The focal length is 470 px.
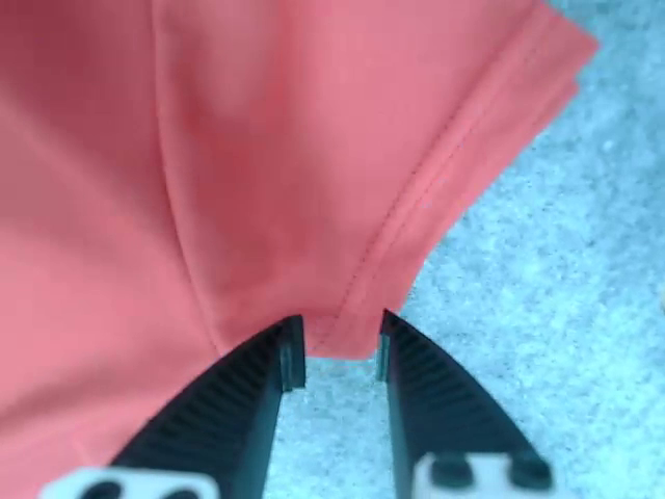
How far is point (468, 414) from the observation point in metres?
0.09

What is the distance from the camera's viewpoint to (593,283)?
14.9 centimetres

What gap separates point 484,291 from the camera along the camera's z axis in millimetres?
147

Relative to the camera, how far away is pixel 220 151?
0.386ft

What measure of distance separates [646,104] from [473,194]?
4.3 cm

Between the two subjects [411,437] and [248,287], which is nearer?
[411,437]

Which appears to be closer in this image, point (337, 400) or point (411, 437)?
point (411, 437)

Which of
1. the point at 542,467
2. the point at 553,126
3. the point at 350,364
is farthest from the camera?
the point at 350,364

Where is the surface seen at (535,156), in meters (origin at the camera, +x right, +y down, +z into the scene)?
(0.052, -0.022, 0.116)

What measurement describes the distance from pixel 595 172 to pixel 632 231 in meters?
0.03

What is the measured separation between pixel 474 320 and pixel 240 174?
0.09m

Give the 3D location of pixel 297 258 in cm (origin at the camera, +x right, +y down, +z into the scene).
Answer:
(-0.7, 0.3, 13.2)

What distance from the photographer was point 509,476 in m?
0.07

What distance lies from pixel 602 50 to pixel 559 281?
72 millimetres

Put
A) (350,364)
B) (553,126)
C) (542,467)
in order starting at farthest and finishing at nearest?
(350,364) > (553,126) > (542,467)

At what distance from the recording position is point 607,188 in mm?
124

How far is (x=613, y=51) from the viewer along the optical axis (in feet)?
0.33

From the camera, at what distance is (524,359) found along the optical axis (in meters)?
0.17

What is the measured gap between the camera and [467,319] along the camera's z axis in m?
0.15

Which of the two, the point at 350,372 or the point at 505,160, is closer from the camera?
the point at 505,160

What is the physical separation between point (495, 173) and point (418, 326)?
2.31 inches

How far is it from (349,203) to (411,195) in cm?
1.7

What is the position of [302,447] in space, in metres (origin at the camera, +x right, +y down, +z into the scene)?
(-0.008, 0.081, 0.191)
